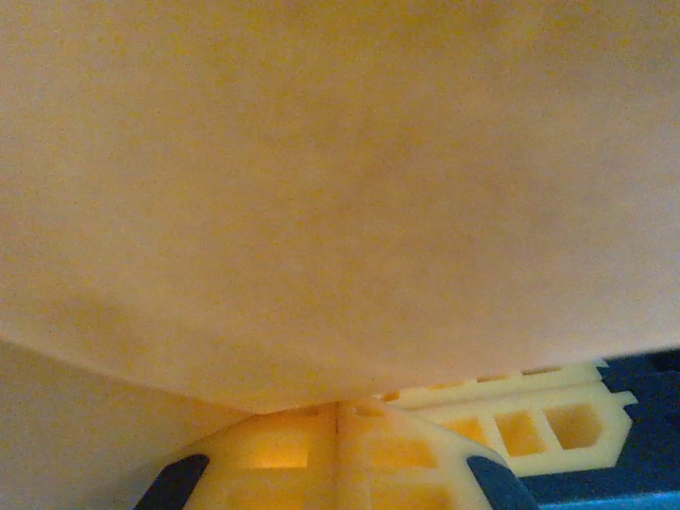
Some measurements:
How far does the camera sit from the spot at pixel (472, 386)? approx. 10.0 centimeters
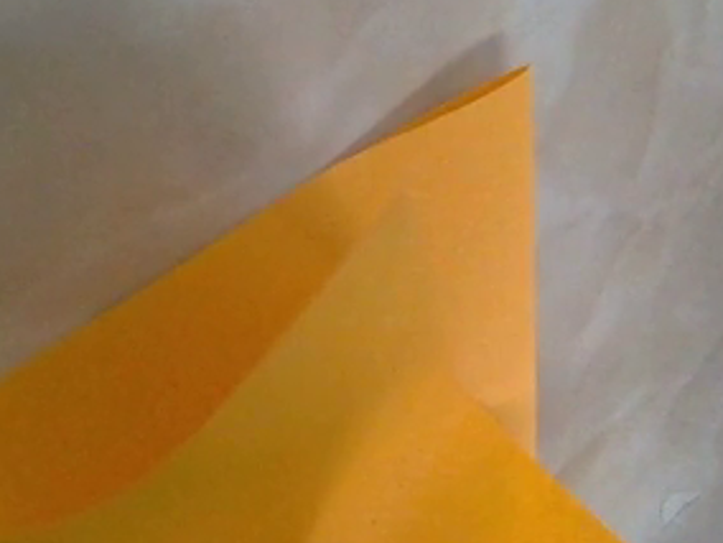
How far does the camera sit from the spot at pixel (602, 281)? approx. 11.8 centimeters
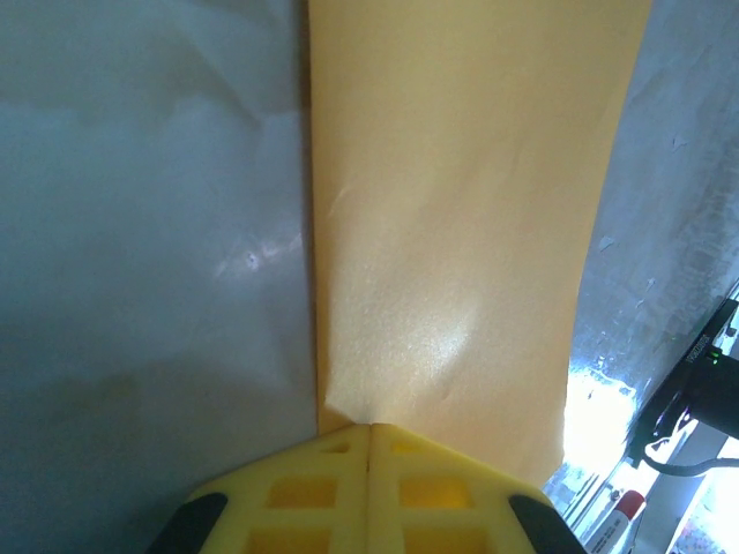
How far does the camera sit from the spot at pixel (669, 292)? approx. 24.0 centimeters
